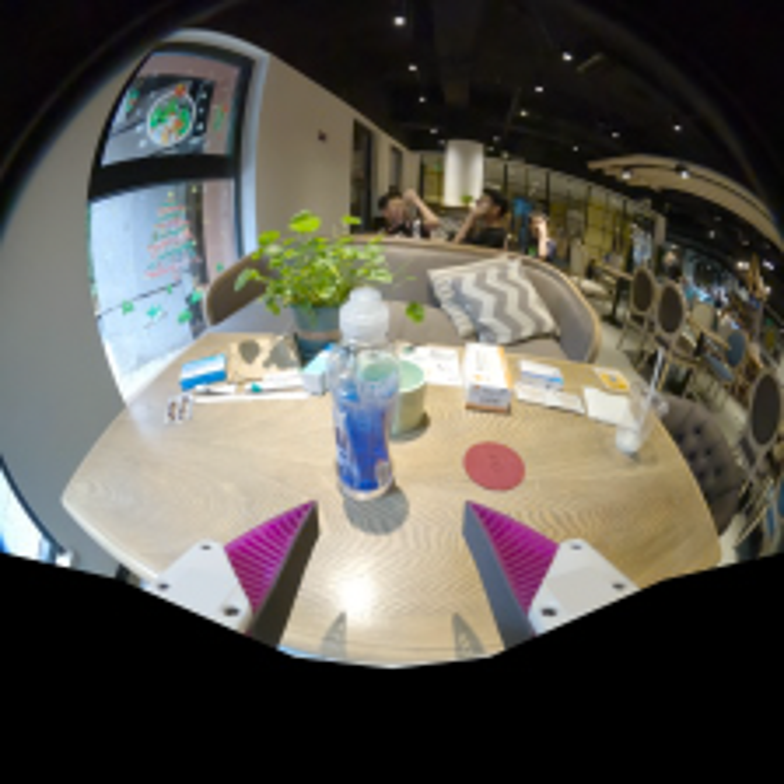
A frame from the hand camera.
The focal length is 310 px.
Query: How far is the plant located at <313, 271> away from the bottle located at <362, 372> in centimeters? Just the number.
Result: 37.7
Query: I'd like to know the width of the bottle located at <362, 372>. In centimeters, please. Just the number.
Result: 5.7
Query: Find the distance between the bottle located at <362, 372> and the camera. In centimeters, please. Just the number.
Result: 26.0
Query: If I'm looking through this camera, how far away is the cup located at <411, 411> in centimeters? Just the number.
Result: 43.6
